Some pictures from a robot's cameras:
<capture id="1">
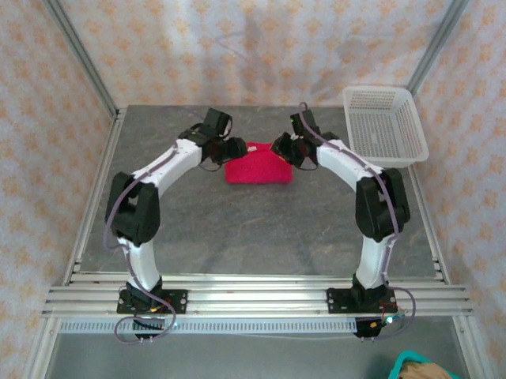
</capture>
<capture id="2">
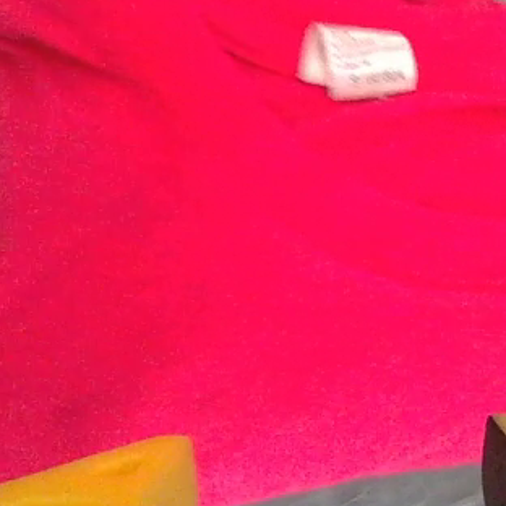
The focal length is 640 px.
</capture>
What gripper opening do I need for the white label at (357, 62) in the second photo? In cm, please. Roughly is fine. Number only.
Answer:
2
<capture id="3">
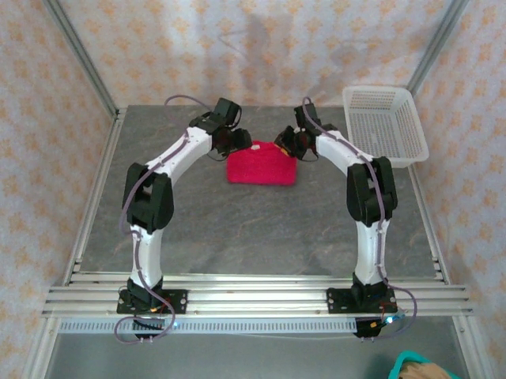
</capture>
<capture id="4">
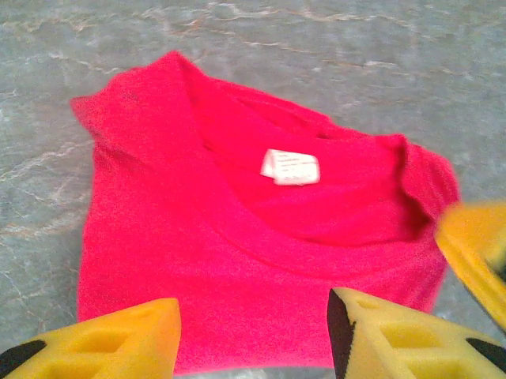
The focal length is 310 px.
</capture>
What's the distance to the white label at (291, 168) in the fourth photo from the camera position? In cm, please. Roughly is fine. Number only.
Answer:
17
